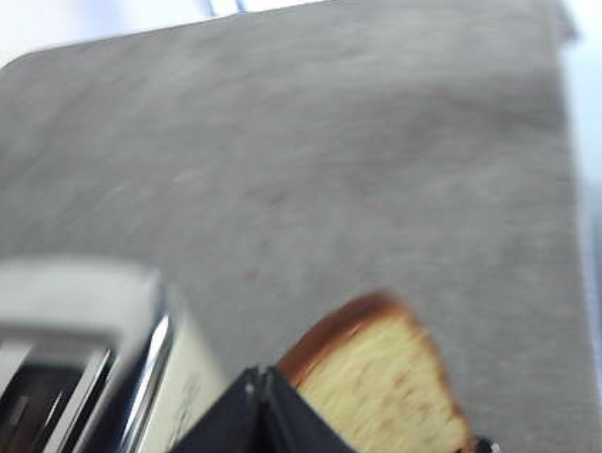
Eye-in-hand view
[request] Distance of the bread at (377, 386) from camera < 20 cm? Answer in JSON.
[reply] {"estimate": false}
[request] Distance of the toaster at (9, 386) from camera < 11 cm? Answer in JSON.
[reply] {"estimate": false}
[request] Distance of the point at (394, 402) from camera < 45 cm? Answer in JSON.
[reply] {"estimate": true}
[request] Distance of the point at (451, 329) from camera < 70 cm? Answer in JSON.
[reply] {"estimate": true}
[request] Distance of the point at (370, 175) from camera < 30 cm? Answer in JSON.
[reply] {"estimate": false}
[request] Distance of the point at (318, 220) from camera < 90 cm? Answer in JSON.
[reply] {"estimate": true}
